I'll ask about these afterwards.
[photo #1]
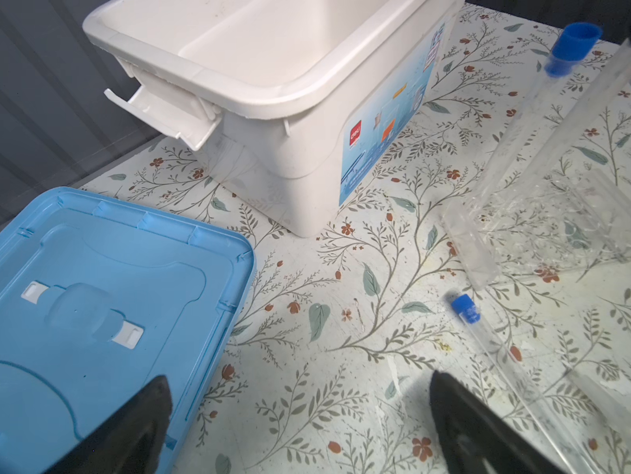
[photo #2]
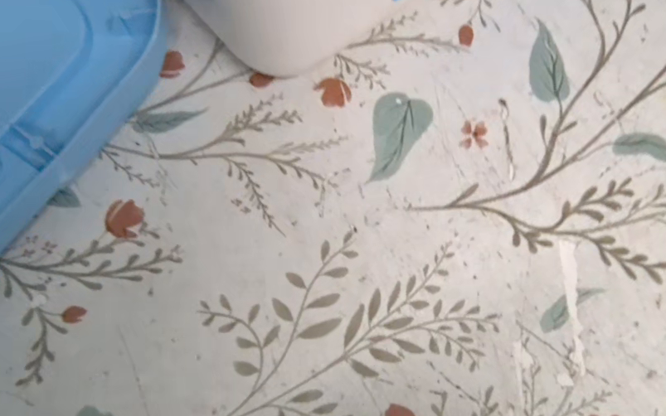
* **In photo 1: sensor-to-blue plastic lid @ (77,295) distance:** 27.0 centimetres
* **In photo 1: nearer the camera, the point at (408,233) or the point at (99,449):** the point at (99,449)
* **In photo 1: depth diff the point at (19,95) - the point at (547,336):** 8.0 centimetres
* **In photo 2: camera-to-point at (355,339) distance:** 16.7 centimetres
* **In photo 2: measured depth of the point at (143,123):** 20.1 centimetres
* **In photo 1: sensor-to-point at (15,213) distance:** 37.1 centimetres
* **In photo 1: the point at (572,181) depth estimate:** 29.5 centimetres
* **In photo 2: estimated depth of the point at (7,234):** 17.7 centimetres
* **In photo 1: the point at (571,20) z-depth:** 47.5 centimetres
